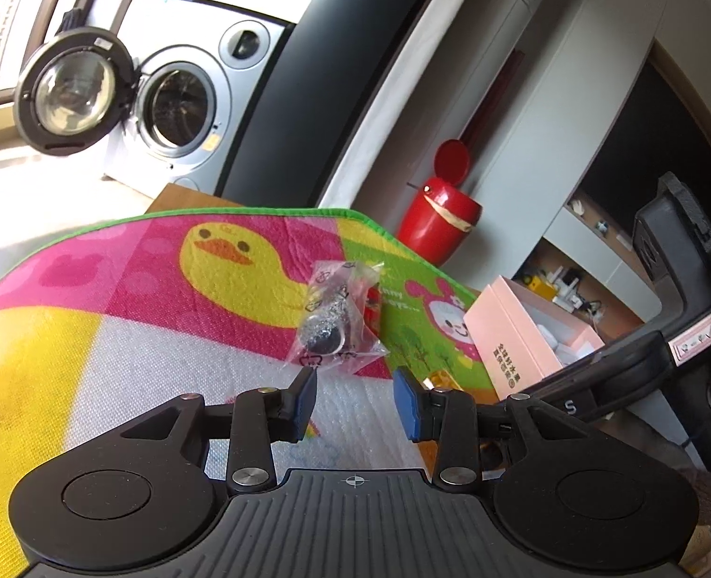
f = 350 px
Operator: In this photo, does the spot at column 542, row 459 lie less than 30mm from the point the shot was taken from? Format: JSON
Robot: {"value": false}
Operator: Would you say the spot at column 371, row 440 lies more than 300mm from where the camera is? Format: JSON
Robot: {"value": false}
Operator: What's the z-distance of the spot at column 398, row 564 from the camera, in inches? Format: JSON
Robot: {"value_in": 1.6}
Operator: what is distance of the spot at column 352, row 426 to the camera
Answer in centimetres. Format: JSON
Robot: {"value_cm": 19.5}
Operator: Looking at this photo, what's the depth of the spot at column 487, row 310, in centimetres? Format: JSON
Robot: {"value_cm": 35.3}
